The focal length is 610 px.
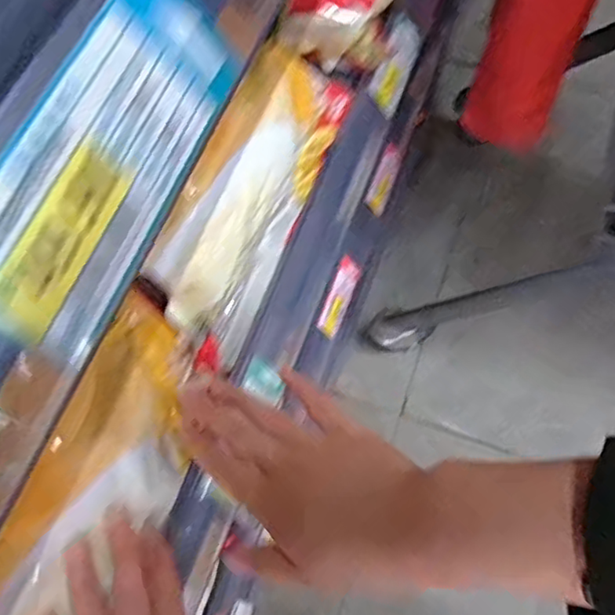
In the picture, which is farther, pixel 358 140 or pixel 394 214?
pixel 394 214

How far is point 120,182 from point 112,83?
2.3 centimetres

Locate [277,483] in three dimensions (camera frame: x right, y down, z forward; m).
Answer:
(-0.016, 0.093, 0.323)

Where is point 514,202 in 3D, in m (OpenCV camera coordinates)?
(0.386, -0.195, 1.140)

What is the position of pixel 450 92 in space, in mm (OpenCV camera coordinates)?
(284, -425, 1214)

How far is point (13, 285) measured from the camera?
4.97 inches

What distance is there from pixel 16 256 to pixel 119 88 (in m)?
0.047

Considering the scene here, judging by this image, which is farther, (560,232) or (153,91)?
(560,232)

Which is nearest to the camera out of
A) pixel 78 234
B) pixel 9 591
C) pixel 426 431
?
pixel 78 234

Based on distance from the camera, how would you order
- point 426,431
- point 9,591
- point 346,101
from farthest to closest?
point 426,431 > point 346,101 > point 9,591

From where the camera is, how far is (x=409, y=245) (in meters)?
1.140

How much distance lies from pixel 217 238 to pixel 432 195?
0.822 m

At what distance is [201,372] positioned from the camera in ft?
1.282

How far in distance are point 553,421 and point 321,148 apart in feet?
2.700

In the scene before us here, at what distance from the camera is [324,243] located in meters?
0.481

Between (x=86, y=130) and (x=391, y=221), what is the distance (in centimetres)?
102.7

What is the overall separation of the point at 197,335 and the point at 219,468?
101 millimetres

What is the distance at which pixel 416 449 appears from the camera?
105.2 centimetres

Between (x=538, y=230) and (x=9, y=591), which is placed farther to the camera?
(x=538, y=230)

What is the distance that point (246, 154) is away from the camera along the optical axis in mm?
396

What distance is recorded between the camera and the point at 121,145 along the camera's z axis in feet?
0.474

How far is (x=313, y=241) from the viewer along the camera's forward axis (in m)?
0.471

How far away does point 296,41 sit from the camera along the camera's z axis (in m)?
0.489
